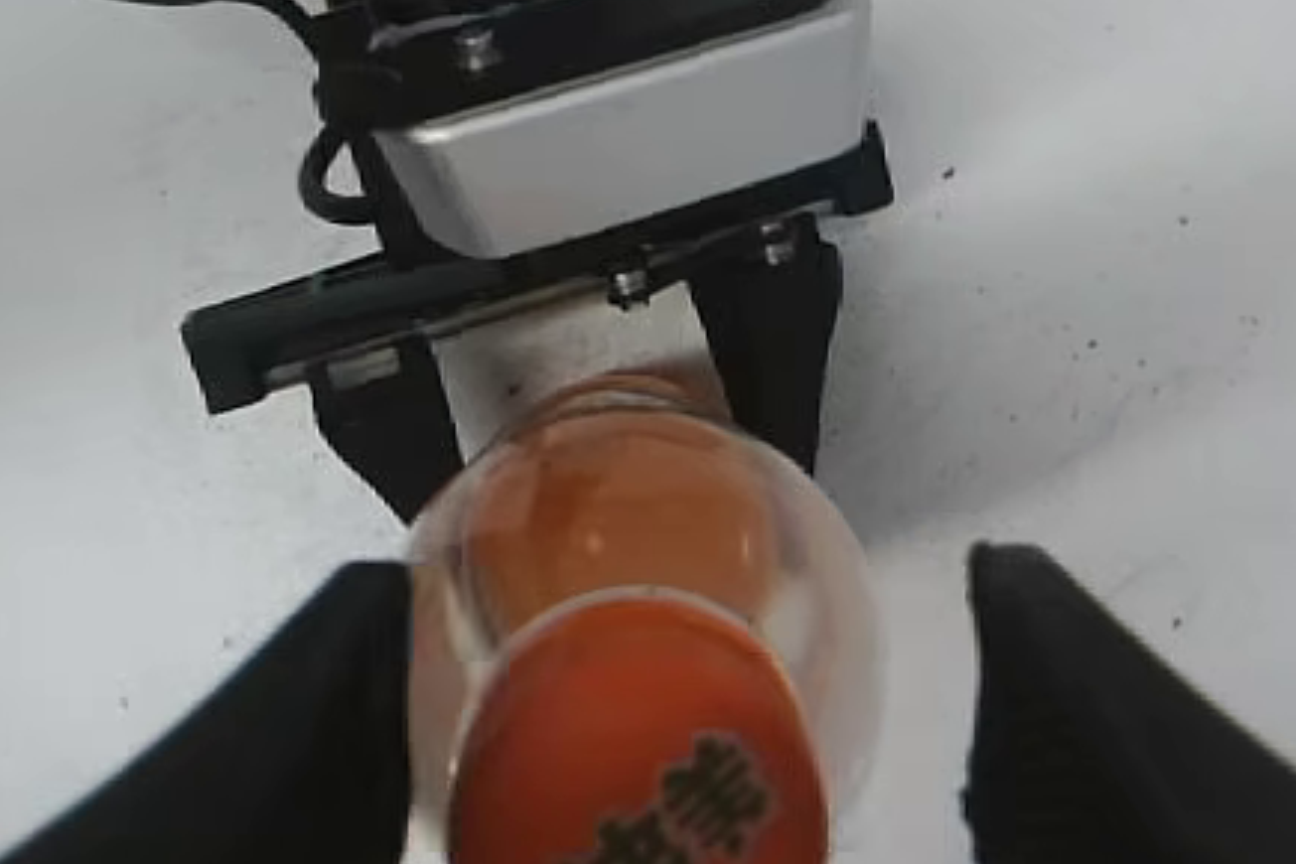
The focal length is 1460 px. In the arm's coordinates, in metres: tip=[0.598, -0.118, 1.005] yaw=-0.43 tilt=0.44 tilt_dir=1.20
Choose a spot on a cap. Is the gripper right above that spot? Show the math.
Cap: at (636, 853)
Spot straight below the gripper: (692, 675)
Offset right in the image ≈ -0.004 m
Offset up in the image ≈ -0.010 m
Image right, in the arm's axes = (cos(yaw), sin(yaw)) = (cos(-0.43), sin(-0.43)) = (0.909, -0.417)
Image up, in the arm's axes = (-sin(yaw), cos(yaw)) = (0.417, 0.909)
Move = offset right · image right + offset up · image up = -0.004 · (0.909, -0.417) + (-0.010) · (0.417, 0.909) = (-0.008, -0.007) m
Goal = tip + move = (0.598, -0.118) + (-0.008, -0.007) = (0.590, -0.125) m
Distance to move = √((-0.008)² + (-0.007)²) = 0.011 m
Lined up (within 0.02 m)? 0.011 < 0.02, so yes
